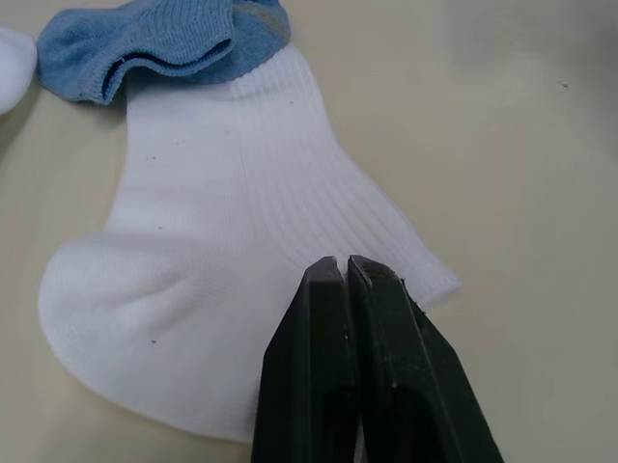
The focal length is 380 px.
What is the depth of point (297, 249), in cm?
10.6
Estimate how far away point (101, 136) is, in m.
0.152
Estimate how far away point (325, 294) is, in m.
0.073
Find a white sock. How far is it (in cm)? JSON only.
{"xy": [164, 306], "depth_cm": 8.7}
